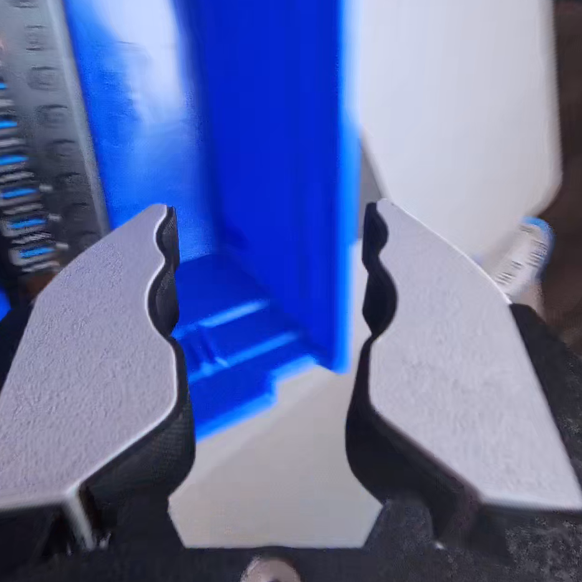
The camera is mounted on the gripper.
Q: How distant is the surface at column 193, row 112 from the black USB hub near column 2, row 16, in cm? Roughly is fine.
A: 9 cm.
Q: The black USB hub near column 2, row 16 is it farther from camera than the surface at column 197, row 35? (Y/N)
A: N.
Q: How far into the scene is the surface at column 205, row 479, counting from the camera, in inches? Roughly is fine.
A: 17 in.
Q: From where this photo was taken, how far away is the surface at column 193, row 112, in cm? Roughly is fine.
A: 23 cm.
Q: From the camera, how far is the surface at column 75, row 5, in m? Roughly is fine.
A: 0.18 m.
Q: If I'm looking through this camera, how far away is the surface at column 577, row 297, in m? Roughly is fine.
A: 2.15 m.
